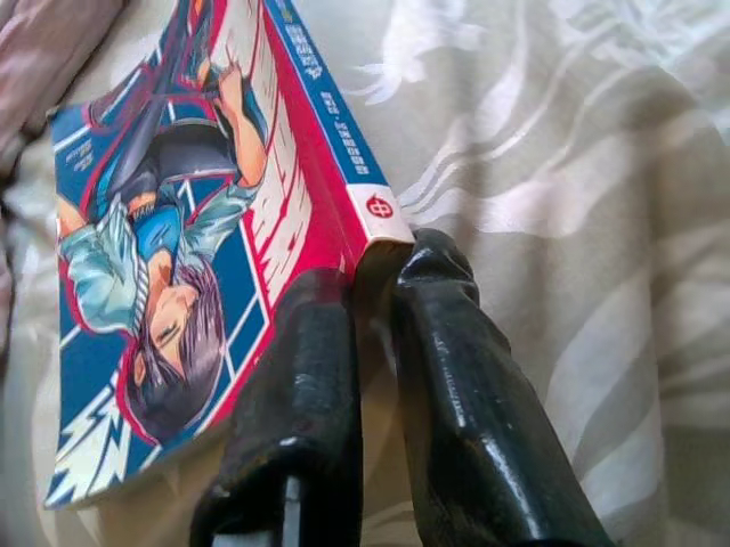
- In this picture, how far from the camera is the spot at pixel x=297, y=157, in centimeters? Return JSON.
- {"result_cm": 13.6}
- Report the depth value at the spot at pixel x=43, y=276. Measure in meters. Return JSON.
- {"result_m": 0.221}
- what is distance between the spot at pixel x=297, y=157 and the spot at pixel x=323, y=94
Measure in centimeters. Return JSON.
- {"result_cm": 2.0}
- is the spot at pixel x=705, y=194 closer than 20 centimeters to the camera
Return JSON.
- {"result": true}
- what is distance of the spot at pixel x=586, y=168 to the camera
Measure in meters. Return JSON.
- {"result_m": 0.102}
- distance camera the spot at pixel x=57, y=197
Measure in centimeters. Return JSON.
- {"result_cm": 22.4}
